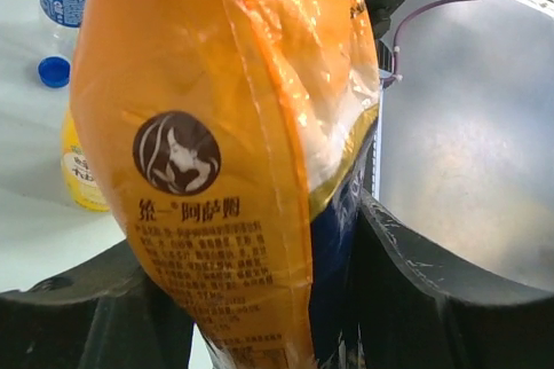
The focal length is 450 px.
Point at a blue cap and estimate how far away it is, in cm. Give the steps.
Position in the image: (54, 69)
Edge pixels: (54, 56), (54, 87)
Apparent span = 87 − 56 = 31 px
Physical span ≈ 3.3 cm
Distance from the camera = focal length × physical span ÷ apparent span = 450 × 3.3 ÷ 31 = 47.9 cm
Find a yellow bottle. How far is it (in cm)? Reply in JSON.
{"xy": [85, 190], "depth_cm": 36.9}
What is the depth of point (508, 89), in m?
0.702
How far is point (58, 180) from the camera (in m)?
0.420
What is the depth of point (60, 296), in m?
0.063
